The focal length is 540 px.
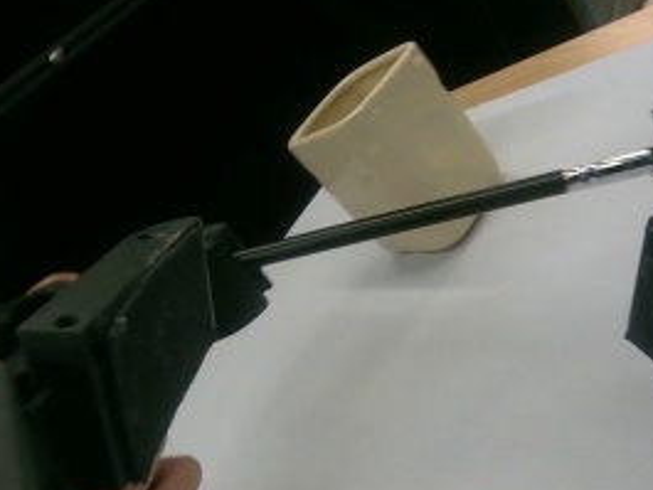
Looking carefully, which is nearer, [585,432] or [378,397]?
[585,432]

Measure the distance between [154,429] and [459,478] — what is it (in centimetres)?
17.3

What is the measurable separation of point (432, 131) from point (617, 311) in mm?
148

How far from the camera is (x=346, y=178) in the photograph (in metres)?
0.328

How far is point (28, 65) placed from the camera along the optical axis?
1.101 meters

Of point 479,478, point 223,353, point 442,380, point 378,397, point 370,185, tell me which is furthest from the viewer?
point 223,353

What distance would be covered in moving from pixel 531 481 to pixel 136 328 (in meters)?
0.172

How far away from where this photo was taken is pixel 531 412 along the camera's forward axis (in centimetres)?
21.1

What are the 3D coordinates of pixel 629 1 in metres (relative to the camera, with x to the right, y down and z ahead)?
(1.012, -0.818, 1.705)

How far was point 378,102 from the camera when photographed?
294mm

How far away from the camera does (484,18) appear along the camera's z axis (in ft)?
4.432

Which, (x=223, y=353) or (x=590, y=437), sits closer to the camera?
(x=590, y=437)

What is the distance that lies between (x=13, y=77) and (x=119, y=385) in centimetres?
121.6

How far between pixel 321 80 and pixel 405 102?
39.67 inches

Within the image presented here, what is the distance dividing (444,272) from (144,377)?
268 millimetres

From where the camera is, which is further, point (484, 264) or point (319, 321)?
point (319, 321)

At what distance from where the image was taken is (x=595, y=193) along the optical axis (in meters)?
0.277

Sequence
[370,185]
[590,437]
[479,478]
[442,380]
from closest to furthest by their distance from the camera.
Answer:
[590,437], [479,478], [442,380], [370,185]

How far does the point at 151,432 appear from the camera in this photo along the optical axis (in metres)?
0.077

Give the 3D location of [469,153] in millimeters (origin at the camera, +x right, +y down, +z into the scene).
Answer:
(89, -56, 325)

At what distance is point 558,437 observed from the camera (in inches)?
7.65

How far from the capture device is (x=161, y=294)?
82mm

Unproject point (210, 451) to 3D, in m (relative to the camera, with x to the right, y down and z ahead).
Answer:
(-0.078, 0.142, 0.372)
